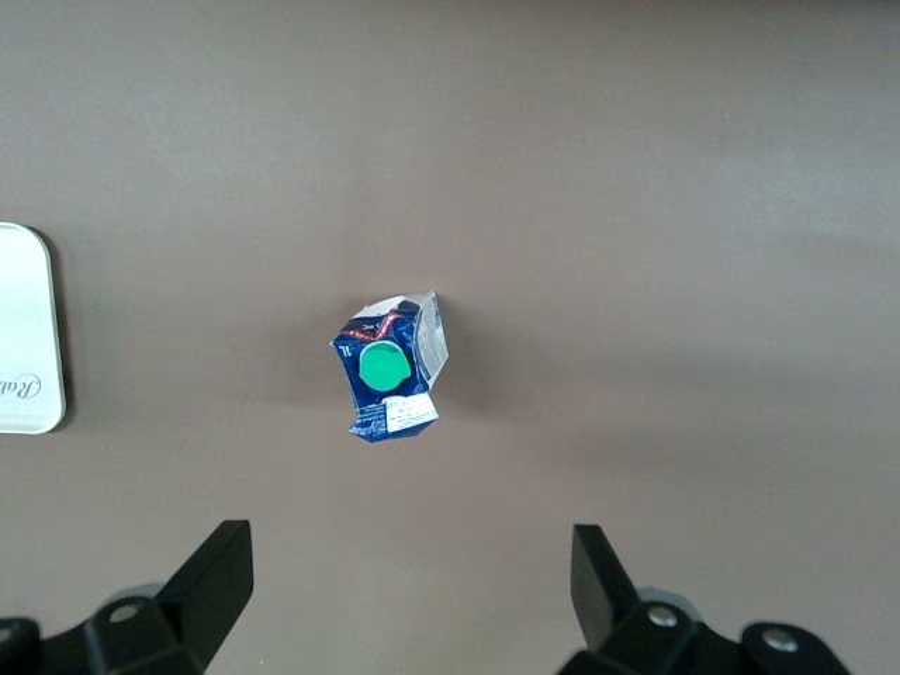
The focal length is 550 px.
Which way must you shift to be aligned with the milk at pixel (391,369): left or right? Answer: left
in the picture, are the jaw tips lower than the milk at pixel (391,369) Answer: yes
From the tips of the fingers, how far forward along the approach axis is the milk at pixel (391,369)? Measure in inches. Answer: 8.1
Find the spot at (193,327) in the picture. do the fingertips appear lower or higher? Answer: lower
